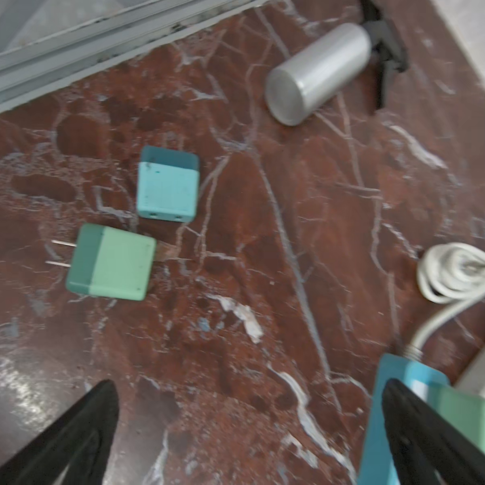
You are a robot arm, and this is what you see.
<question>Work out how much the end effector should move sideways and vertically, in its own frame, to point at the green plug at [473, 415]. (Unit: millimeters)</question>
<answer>right 164 mm, then down 107 mm</answer>
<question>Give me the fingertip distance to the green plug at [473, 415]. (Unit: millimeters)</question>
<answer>about 205 mm</answer>
